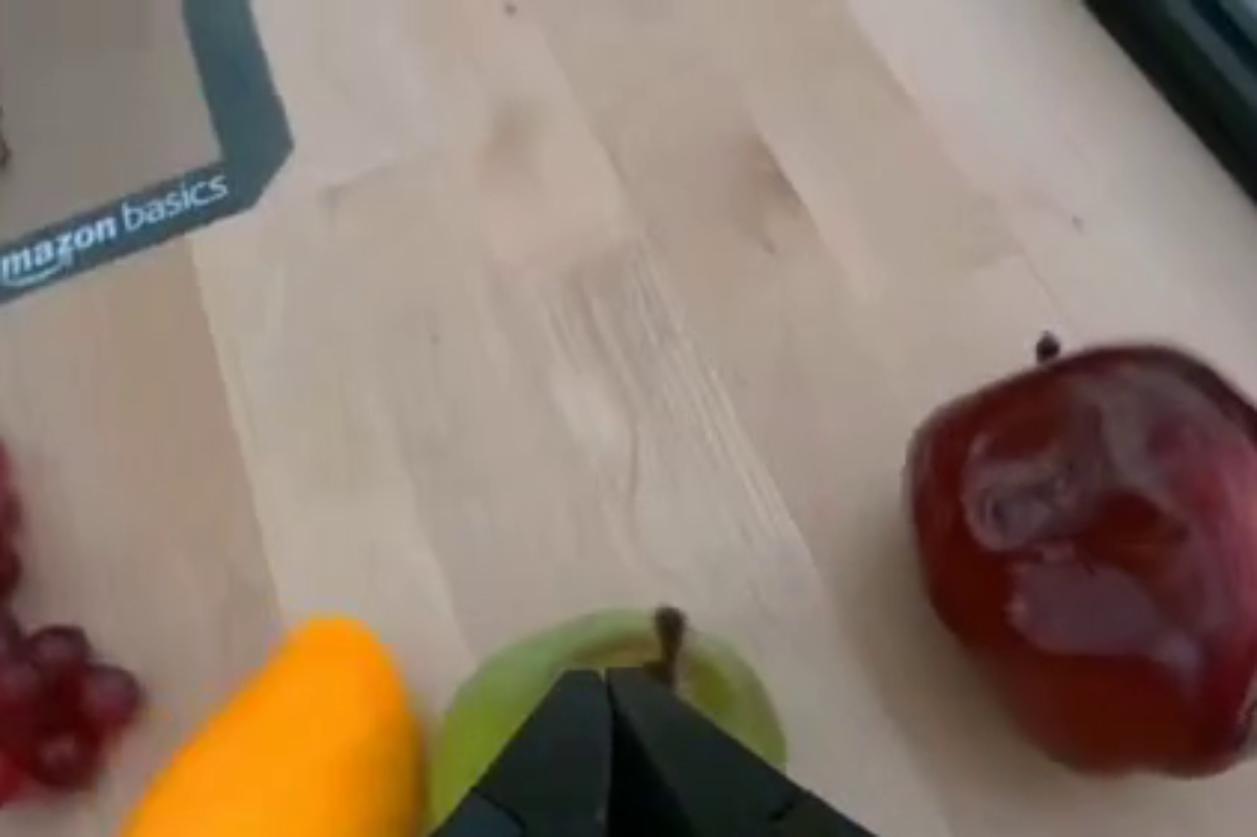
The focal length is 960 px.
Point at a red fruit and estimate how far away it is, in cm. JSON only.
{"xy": [1112, 507], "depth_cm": 17.5}
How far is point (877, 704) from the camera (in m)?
0.234
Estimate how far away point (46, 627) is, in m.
0.260
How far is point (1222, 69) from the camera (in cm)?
27.0
